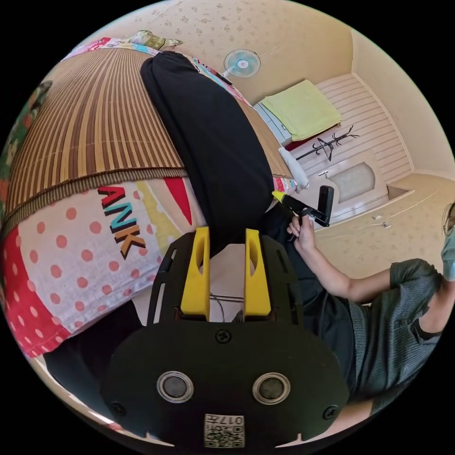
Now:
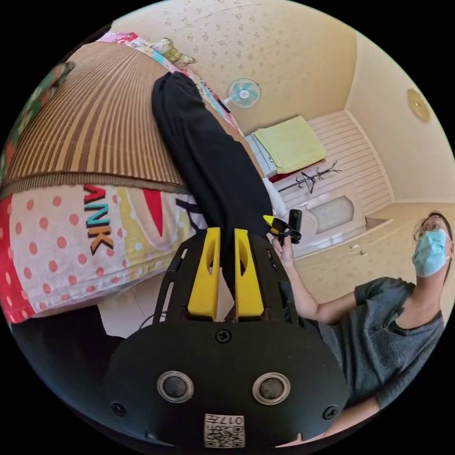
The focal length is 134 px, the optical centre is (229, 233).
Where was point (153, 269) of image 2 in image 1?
hidden
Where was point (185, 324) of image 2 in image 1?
on the gripper
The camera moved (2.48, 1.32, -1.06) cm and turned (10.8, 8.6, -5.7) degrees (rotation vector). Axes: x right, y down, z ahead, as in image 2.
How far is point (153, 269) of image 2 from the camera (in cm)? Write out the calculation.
In image 1: hidden, so can't triangulate
Estimated depth ~ 22.5 cm
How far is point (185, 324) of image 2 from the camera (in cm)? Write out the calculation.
In image 1: it moves with the camera, so can't triangulate
Estimated depth ~ 5.0 cm
